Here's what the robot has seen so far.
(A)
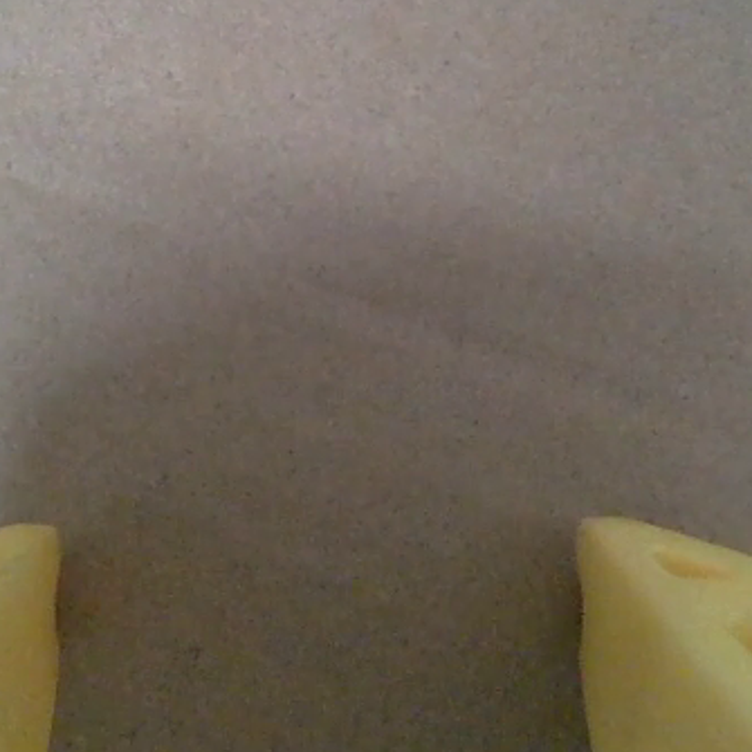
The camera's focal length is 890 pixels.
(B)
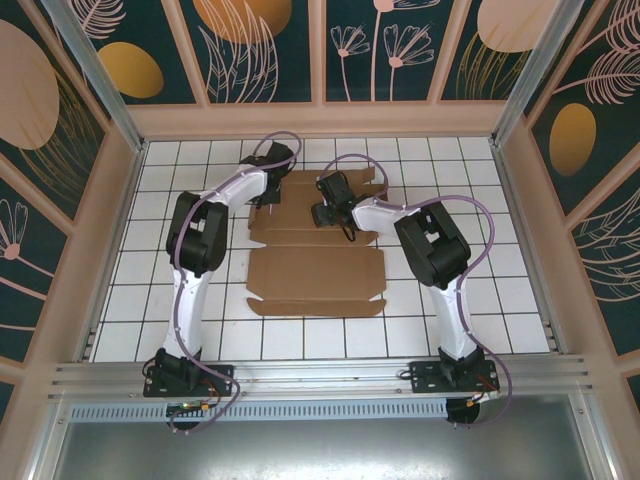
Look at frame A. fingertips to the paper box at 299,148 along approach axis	2.9cm
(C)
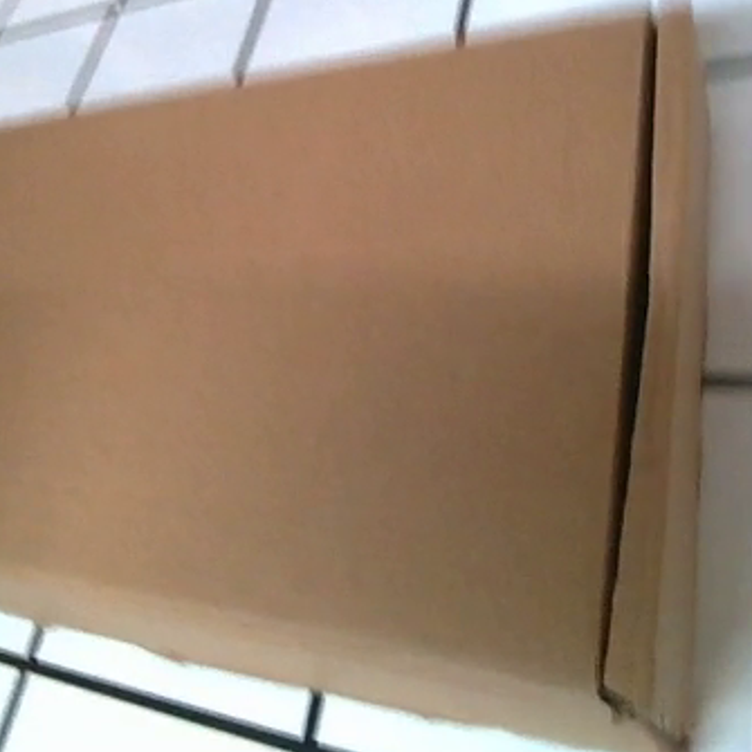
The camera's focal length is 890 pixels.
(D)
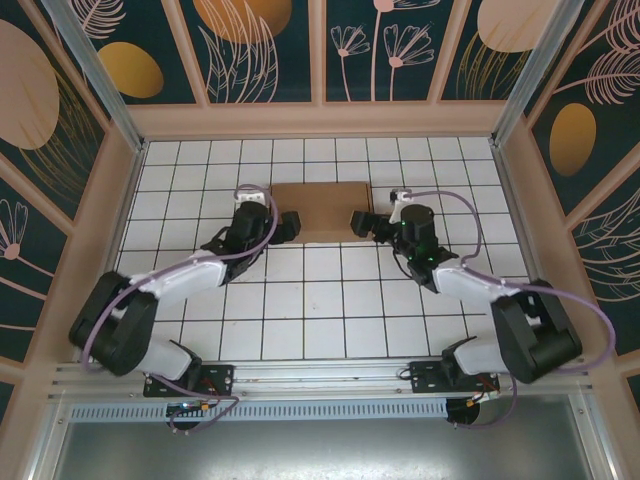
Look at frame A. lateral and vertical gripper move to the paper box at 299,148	left 0.2cm, up 3.7cm
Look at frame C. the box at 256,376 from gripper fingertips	12.6cm
